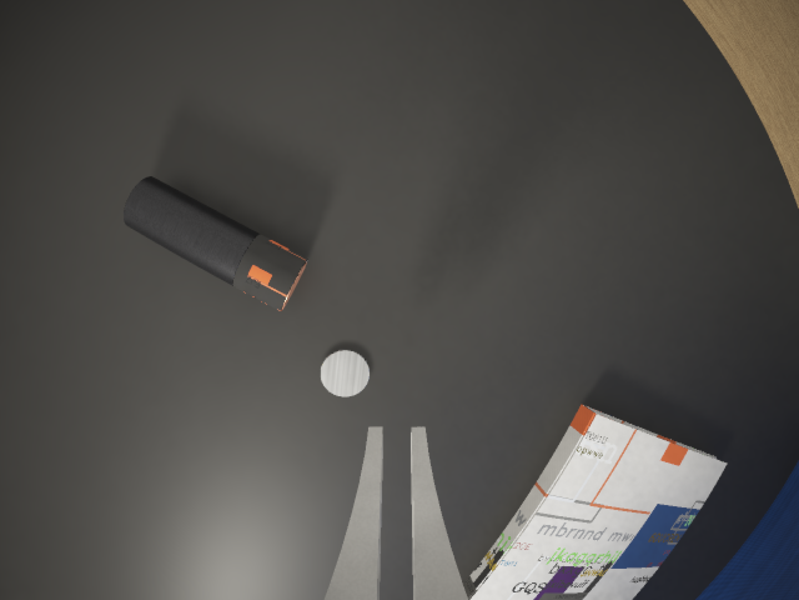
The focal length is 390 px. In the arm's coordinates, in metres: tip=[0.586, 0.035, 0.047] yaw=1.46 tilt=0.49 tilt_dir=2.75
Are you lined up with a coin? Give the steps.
Coin: pixel (345, 373)
Going straight down, the gripper lands at: (385, 397)
Offset right in the image ≈ -0.016 m
Offset up in the image ≈ 0.011 m
Image right, in the arm's axes = (cos(yaw), sin(yaw)) = (cos(1.46), sin(1.46)) = (0.111, 0.994)
Image up, in the arm's axes = (-sin(yaw), cos(yaw)) = (-0.994, 0.111)
Move = offset right · image right + offset up · image up = -0.016 · (0.111, 0.994) + 0.011 · (-0.994, 0.111) = (-0.013, -0.015) m
New position = tip + move = (0.586, 0.035) + (-0.013, -0.015) = (0.573, 0.020) m
Distance to move = √((-0.013)² + (-0.015)²) = 0.01985 m
Lined up (within 0.02 m)? 0.01985 < 0.02, so yes
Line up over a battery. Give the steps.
Battery: pixel (214, 241)
Going straight down, the gripper lands at: (385, 397)
Offset right in the image ≈ -0.060 m
Offset up in the image ≈ 0.064 m
Image right, in the arm's axes = (cos(yaw), sin(yaw)) = (cos(1.46), sin(1.46)) = (0.111, 0.994)
Image up, in the arm's axes = (-sin(yaw), cos(yaw)) = (-0.994, 0.111)
Move = offset right · image right + offset up · image up = -0.060 · (0.111, 0.994) + 0.064 · (-0.994, 0.111) = (-0.070, -0.053) m
New position = tip + move = (0.586, 0.035) + (-0.070, -0.053) = (0.516, -0.018) m
Distance to move = √((-0.070)² + (-0.053)²) = 0.088 m
Lined up to begin with (within 0.02 m)? 0.088 ≥ 0.02, so no
